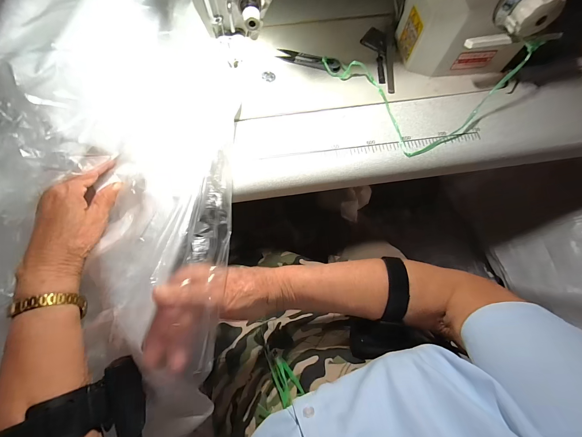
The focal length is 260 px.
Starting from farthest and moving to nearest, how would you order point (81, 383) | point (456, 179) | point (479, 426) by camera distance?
point (456, 179) → point (81, 383) → point (479, 426)

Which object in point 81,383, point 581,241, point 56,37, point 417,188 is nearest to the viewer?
point 81,383

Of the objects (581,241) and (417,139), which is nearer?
(417,139)

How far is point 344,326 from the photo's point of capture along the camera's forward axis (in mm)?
350

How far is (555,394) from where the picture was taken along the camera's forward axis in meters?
0.161

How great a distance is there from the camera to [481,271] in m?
0.667

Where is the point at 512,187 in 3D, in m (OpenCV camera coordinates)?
(0.505, -0.071, 0.604)

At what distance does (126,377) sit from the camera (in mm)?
250

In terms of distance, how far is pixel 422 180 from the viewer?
81.8 centimetres

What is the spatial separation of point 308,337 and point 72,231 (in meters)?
0.292

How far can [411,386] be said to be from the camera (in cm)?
20.8

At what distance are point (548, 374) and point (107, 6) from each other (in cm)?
50.2

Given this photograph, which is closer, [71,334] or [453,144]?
[71,334]

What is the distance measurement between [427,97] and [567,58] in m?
0.219

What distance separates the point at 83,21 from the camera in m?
0.274

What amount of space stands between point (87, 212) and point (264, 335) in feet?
0.915

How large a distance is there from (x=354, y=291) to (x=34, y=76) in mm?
384

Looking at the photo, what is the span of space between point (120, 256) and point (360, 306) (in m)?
0.244

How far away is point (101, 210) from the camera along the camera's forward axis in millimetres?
297

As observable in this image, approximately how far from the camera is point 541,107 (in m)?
0.371

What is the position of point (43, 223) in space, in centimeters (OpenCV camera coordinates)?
(-24.4, 0.5, 26.1)

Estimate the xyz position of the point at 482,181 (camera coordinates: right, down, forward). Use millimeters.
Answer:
(481, -93, 663)

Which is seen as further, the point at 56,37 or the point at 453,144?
the point at 453,144
